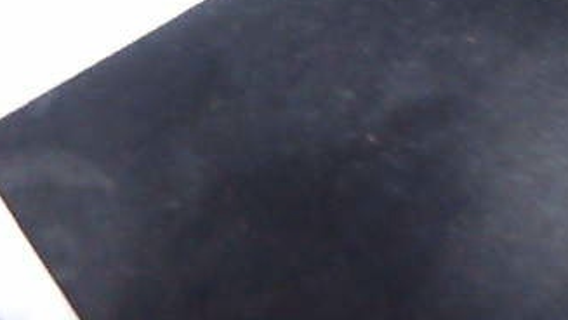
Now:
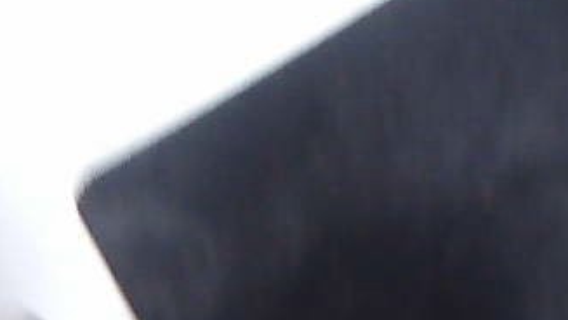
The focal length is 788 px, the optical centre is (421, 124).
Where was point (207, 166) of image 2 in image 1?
[107, 120]
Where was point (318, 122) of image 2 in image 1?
[214, 78]
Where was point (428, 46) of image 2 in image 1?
[317, 7]
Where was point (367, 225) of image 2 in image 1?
[260, 167]
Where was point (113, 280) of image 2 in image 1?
[17, 228]
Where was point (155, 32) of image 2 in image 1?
[55, 0]
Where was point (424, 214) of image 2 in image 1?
[314, 156]
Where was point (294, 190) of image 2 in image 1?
[191, 139]
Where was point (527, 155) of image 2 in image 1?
[407, 101]
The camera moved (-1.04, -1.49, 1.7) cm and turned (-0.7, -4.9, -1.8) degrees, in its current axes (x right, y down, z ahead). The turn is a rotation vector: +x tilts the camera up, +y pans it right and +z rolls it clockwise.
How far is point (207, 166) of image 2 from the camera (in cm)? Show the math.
In image 1: (107, 120)
Lens distortion: small
Corrected for the turn = (107, 120) rotated by (0.7, 4.9, 1.8) degrees = (183, 102)
Disparity in y = 102 - 166 = -64 px
Pixels from centre = 102 - 124 = -22 px
Depth = (focal length * move down - pixels from centre * move ahead) / disparity = (788 * (-1.49) - (-22) * 1.7) / (-64) = (-1174.12 - (-37.4)) / (-64) = -1136.72 / (-64) = 17.8 cm
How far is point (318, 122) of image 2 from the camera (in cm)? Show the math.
In image 1: (214, 78)
Lens distortion: small
Corrected for the turn = (214, 78) rotated by (0.7, 4.9, 1.8) degrees = (286, 64)
Disparity in y = 64 - 122 = -58 px
Pixels from centre = 64 - 124 = -60 px
Depth = (focal length * move down - pixels from centre * move ahead) / disparity = (788 * (-1.49) - (-60) * 1.7) / (-58) = (-1174.12 - (-102)) / (-58) = -1072.12 / (-58) = 18.5 cm
